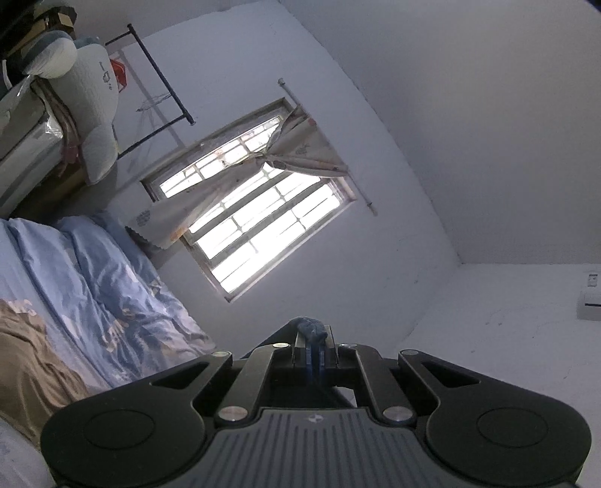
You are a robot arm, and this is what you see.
nearer to lens (pixel <318, 60> / pixel <548, 193>)	pixel <548, 193>
pixel <286, 175> z distance from camera (m)	1.85
sensor-to-pixel <130, 219> distance (m)	1.34
sensor-to-pixel <240, 139> distance (m)	1.72
pixel <548, 193> / pixel <286, 175> distance (m)	1.84
pixel <235, 195> distance from viewpoint (m)	1.69
range pixel <318, 60> to pixel <485, 359> (m)	2.56
